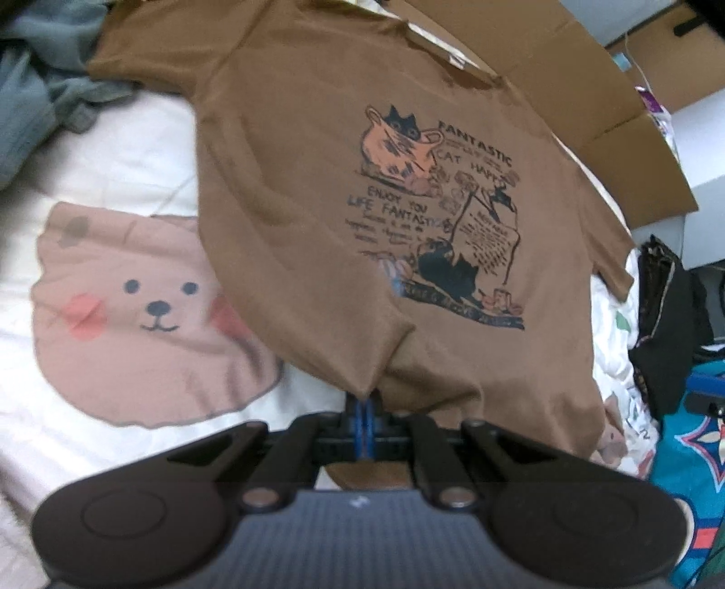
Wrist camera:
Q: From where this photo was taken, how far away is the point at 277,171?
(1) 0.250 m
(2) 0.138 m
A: 1
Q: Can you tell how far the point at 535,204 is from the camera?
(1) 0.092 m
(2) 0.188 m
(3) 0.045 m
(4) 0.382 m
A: 4
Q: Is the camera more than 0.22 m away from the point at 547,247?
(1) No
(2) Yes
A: 2
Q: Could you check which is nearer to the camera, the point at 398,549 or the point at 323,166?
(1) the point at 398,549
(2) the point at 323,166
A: 1
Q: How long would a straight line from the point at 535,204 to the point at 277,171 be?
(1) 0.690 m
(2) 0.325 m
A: 2
